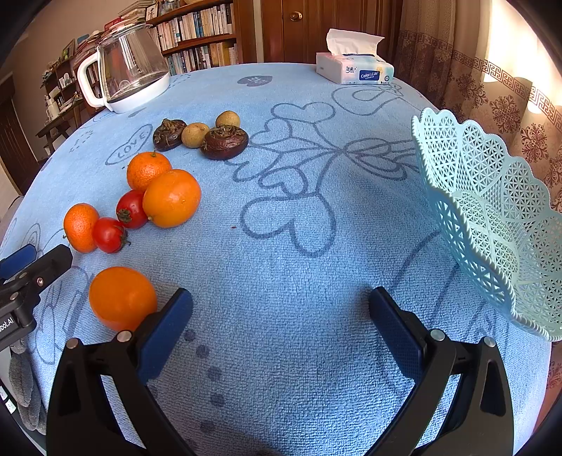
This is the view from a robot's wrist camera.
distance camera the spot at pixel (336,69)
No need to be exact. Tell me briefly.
About 282 mm from the camera.
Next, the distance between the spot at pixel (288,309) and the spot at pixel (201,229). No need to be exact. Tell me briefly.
Best guess: 75 mm.
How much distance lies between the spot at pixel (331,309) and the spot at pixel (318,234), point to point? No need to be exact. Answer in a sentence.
It comes to 46 mm.
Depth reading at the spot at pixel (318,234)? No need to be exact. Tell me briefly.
130 mm from the camera.
